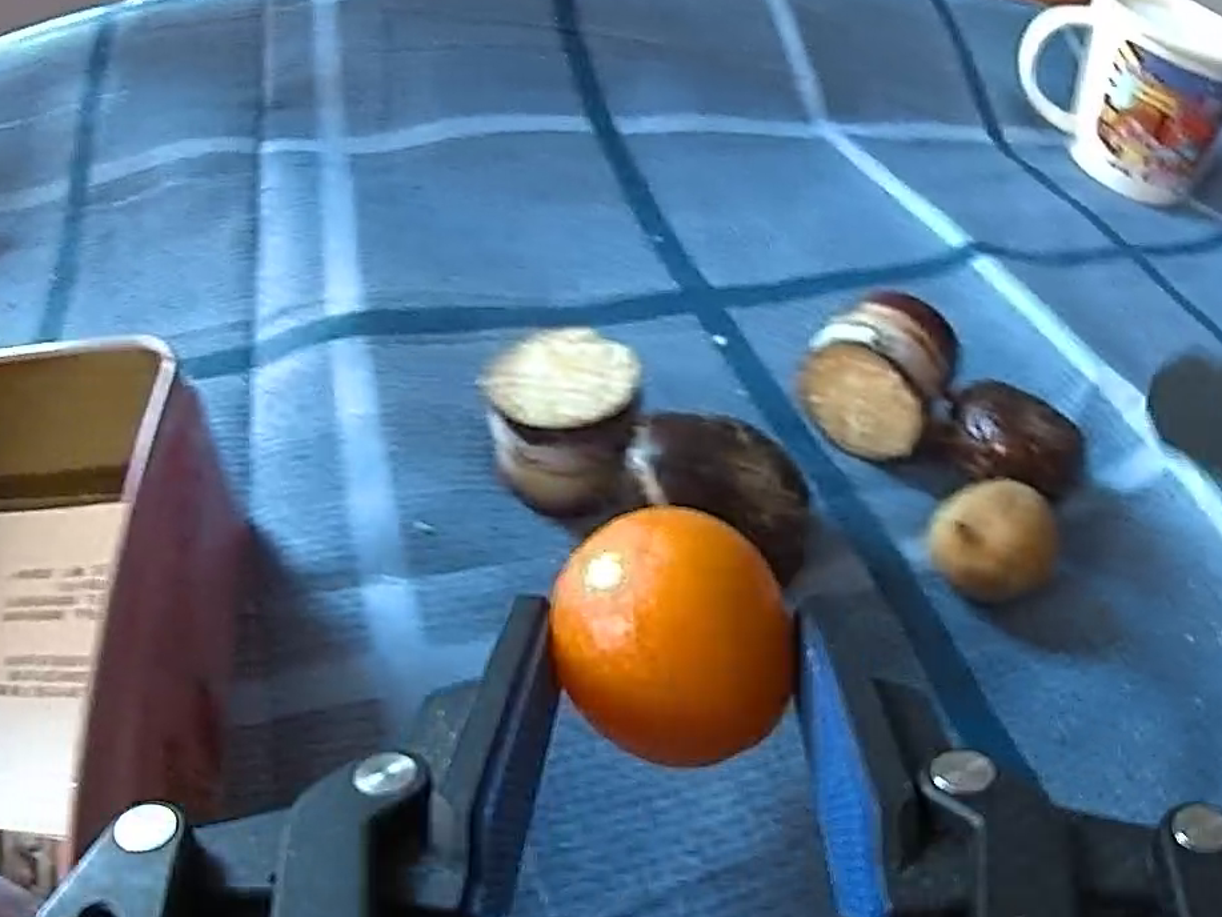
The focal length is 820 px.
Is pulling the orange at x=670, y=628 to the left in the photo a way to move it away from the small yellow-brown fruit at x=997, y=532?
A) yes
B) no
A)
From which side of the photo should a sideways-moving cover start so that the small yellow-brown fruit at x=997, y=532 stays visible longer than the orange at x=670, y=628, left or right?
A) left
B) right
A)
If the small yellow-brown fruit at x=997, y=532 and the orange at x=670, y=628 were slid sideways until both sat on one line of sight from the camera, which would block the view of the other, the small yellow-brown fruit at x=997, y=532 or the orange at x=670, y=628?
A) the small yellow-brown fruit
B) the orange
B)
